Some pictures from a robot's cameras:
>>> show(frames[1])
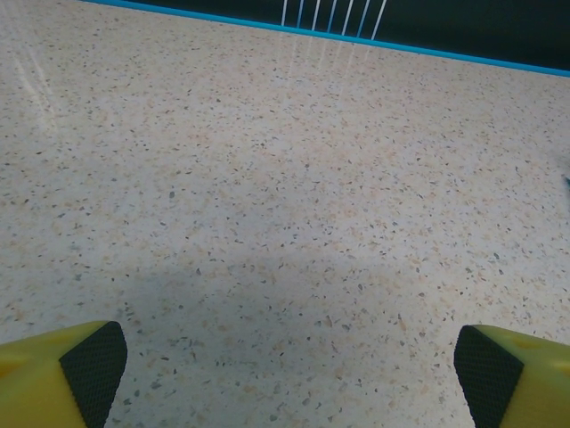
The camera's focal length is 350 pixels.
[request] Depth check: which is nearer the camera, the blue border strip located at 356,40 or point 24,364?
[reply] point 24,364
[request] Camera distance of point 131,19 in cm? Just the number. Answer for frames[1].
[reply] 35.0
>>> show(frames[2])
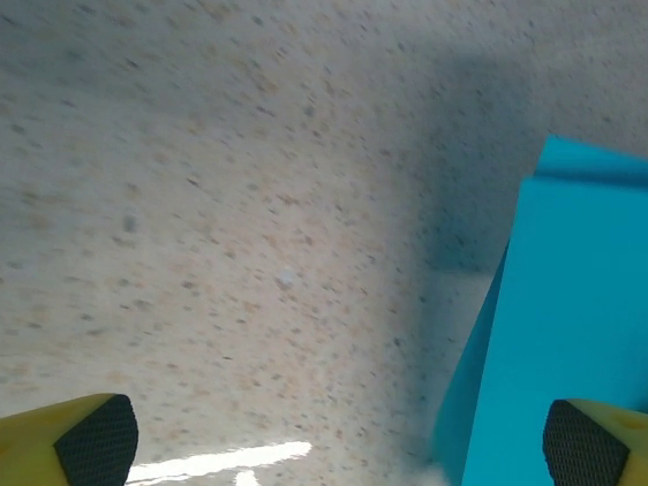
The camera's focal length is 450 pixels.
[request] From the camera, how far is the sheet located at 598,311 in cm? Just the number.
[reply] 15.3
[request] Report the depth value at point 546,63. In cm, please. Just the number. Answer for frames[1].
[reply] 43.0
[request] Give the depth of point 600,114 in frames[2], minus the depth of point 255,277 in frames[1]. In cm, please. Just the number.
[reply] 12.9
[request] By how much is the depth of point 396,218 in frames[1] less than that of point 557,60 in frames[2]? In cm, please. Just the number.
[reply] 5.6
